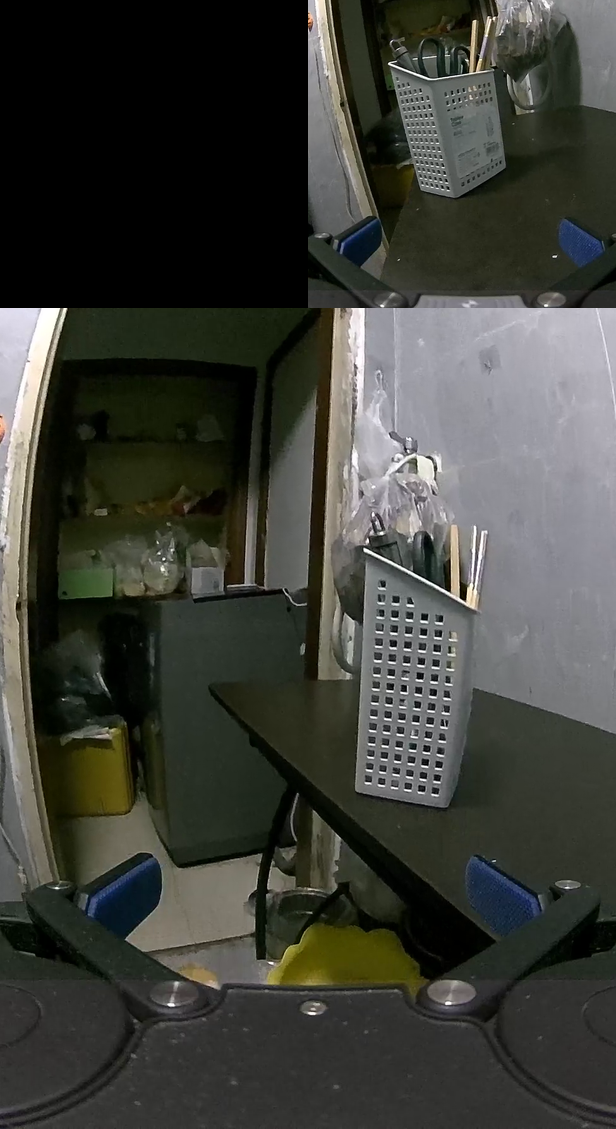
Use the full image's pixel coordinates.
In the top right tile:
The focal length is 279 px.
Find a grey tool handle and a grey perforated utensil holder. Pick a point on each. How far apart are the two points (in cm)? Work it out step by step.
Grey tool handle: at (401, 52), depth ≈ 32.1 cm
Grey perforated utensil holder: at (453, 127), depth ≈ 31.2 cm
Gap in the image plane ≈ 11.5 cm
Depth gap = 32.1 - 31.2 = 0.9 cm
Distance = sqrt(gap in the image plane^2 + depth gap^2) = sqrt(11.5^2 + 0.9^2) = 11.5 cm
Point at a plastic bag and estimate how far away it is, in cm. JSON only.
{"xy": [526, 37], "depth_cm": 70.7}
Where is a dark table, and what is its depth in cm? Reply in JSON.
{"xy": [597, 176], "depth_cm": 31.4}
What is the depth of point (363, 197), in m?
1.09
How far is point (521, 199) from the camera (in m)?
0.30
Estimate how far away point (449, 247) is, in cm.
23.2
